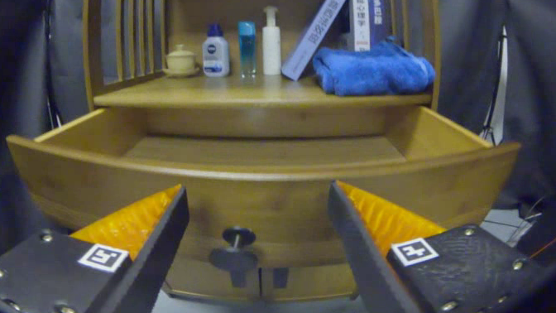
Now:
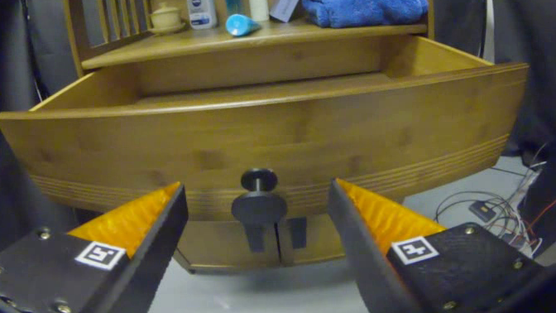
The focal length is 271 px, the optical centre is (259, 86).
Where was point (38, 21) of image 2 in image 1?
[58, 42]
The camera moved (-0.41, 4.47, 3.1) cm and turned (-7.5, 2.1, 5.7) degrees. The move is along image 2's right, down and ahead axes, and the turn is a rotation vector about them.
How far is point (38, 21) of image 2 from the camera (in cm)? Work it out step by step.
Match in image 1: (58, 42)
Lens distortion: too large to triangulate
Estimated depth: about 56.9 cm
